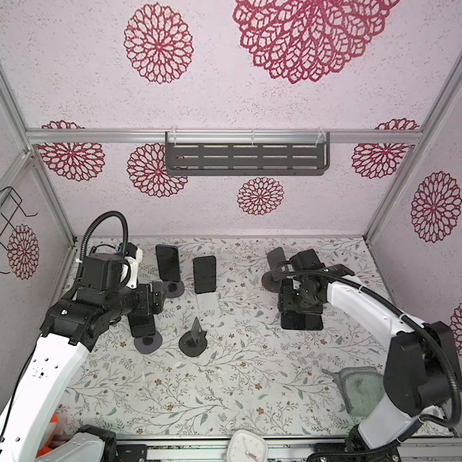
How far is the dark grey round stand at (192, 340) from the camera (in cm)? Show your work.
Edges: (181, 352), (204, 329)
Actual size ≈ 10.0 cm
Size in the image = sqrt((204 - 181)^2 + (352 - 329)^2) = 33 px
Focal length ≈ 320 px
Depth = focal length * actual size / size in the image = 320 * 10.0 / 33 = 97.0 cm
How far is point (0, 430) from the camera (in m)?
0.397
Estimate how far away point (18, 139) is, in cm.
93.0
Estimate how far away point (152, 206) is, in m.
1.171
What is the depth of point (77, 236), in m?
1.281
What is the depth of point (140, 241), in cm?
123.4
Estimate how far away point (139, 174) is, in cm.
107.1
